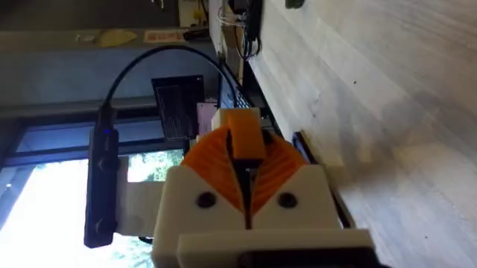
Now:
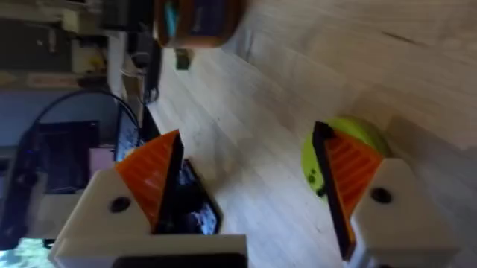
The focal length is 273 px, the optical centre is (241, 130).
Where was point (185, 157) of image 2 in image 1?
[294, 129]
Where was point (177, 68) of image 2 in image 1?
[287, 5]
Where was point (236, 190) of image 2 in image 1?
[382, 197]
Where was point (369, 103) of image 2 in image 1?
out of view
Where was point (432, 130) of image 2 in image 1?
out of view
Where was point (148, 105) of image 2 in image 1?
[249, 59]
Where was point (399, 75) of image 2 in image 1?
out of view
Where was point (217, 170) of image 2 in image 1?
[345, 157]
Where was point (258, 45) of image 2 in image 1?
out of view
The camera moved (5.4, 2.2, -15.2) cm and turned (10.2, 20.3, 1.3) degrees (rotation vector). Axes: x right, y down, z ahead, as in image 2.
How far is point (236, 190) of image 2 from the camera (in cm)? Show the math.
In image 1: (382, 197)
Lens distortion: small
Without the rotation = (382, 197) rotated by (-10.2, -20.3, -1.3) degrees = (281, 239)
Disparity in y = 239 - 190 = 49 px
Pixels from centre = 239 - 130 = 109 px
Depth = (focal length * move down - pixels from centre * move ahead) / disparity = (273 * 2.2 - 109 * (-15.2)) / 49 = (600.6 - (-1656.8)) / 49 = 2257.4 / 49 = 46.1 cm
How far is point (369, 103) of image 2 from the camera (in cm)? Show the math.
In image 1: out of view, so can't triangulate
Estimated depth: about 25.6 cm
